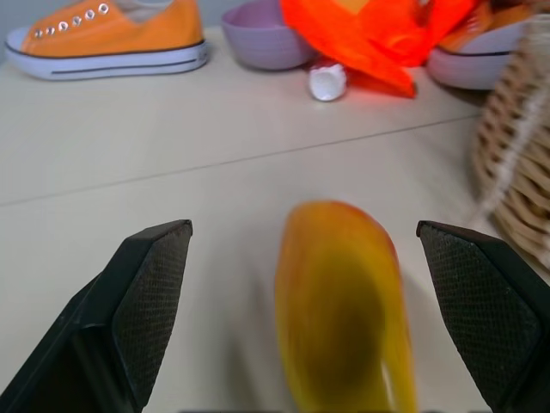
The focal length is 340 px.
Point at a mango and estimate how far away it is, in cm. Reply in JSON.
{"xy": [342, 329], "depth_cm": 11.2}
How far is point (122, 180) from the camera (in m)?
0.25
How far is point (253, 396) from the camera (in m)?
0.13
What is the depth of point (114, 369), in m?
0.06
